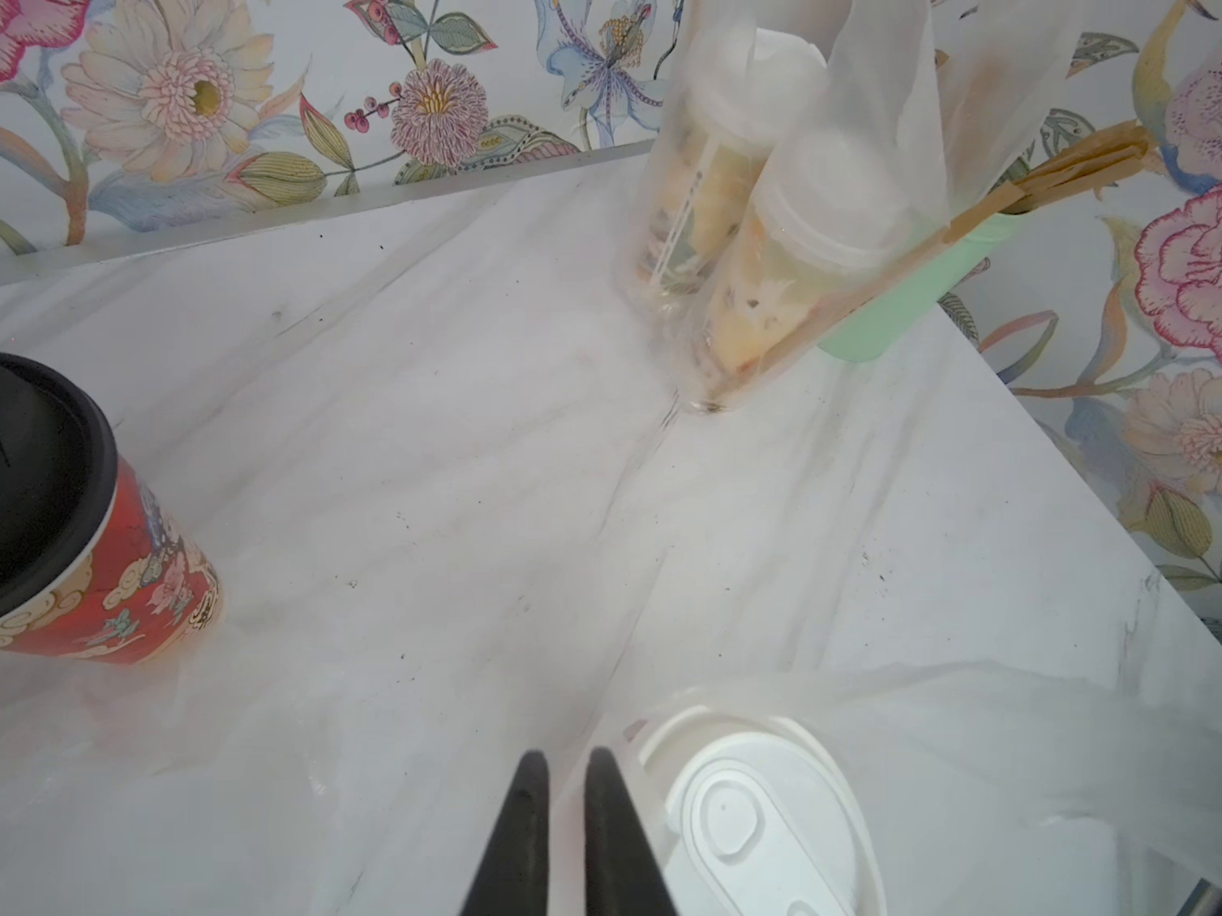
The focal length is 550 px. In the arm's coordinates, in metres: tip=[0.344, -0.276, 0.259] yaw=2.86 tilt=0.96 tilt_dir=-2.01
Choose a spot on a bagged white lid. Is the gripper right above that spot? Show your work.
Bagged white lid: at (757, 72)
Going straight down, the gripper lands at: (476, 775)
Gap right in the picture ~ 0.126 m
Gap up in the picture ~ 0.343 m
Picture right, in the arm's axes = (cos(yaw), sin(yaw)) = (cos(2.86), sin(2.86)) = (-0.961, 0.278)
Picture up, in the arm's axes = (-sin(yaw), cos(yaw)) = (-0.278, -0.961)
Move = gap right * picture right + gap up * picture up = 0.126 * (-0.961, 0.278) + 0.343 * (-0.278, -0.961) = (-0.216, -0.295) m
Goal = tip + move = (0.344, -0.276) + (-0.216, -0.295) = (0.128, -0.571) m
Distance to move = sqrt((-0.216)**2 + (-0.295)**2) = 0.366 m
Lined up (within 0.02 m)? 0.366 >= 0.02, so no
